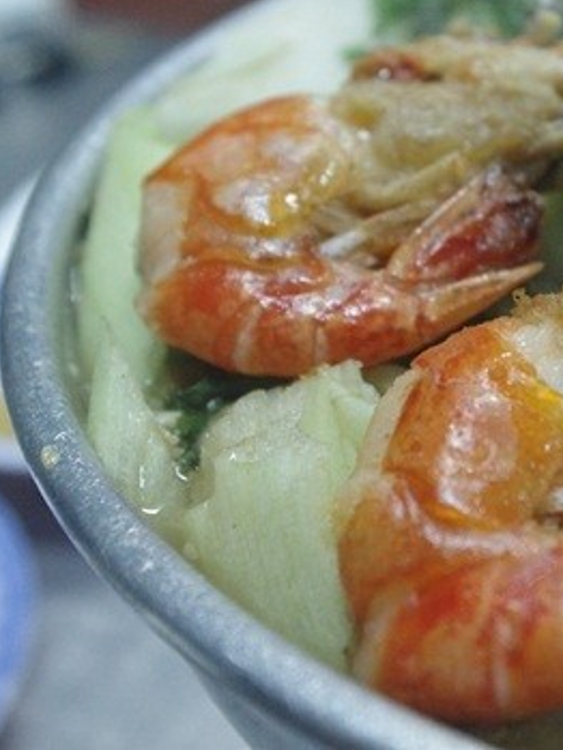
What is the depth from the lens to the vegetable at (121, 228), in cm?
27.8
